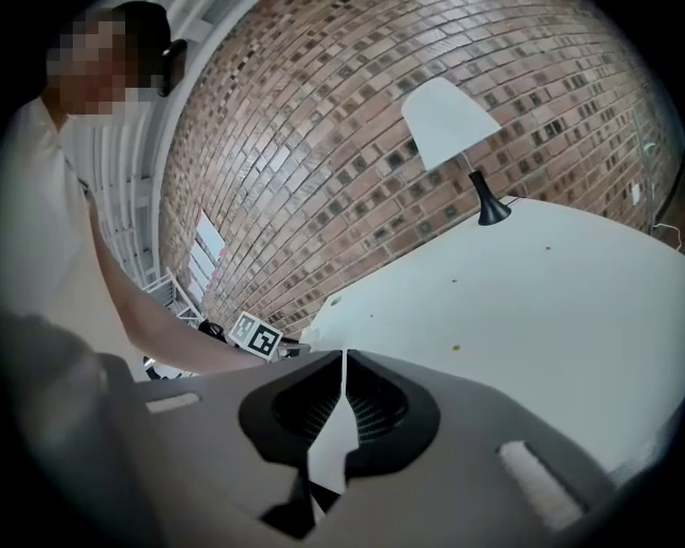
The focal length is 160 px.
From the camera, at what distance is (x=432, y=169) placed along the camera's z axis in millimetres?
420

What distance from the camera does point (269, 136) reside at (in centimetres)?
51.2

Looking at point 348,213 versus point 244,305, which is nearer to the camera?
point 348,213

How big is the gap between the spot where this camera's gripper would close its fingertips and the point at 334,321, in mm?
401

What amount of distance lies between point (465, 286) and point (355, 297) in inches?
13.96

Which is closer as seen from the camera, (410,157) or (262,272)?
(410,157)

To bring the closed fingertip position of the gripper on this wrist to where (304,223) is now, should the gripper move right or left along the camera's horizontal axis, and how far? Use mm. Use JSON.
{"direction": "left", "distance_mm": 156}

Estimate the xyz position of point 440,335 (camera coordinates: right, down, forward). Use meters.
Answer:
(0.141, 0.093, 0.206)

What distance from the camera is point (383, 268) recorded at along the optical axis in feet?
1.966

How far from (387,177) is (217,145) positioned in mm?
890

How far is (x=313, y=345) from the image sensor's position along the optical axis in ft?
1.466

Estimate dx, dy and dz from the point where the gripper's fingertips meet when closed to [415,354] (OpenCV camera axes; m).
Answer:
(0.112, 0.068, 0.102)

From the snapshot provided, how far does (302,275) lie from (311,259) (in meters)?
0.111

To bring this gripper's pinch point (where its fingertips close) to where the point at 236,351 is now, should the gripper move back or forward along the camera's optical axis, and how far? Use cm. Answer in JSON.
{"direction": "forward", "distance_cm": 15.1}

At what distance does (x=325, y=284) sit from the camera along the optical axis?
29.48 inches

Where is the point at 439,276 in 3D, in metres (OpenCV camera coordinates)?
(0.209, 0.010, 0.323)

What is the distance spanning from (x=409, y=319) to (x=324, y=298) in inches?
21.82

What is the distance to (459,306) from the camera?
221 millimetres

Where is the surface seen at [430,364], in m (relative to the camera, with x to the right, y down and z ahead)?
(0.113, 0.121, 0.179)

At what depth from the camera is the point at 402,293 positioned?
36.9cm

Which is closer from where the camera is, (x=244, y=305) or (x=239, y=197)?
(x=239, y=197)

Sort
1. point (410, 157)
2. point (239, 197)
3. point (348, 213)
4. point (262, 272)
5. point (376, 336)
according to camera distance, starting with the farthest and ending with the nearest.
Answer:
1. point (262, 272)
2. point (239, 197)
3. point (348, 213)
4. point (410, 157)
5. point (376, 336)

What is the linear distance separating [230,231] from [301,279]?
517 millimetres

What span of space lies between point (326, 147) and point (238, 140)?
47.6 centimetres

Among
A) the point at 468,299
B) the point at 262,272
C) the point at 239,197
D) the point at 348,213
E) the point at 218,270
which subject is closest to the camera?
the point at 468,299

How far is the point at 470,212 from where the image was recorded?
1.426 feet

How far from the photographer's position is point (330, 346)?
15.21 inches
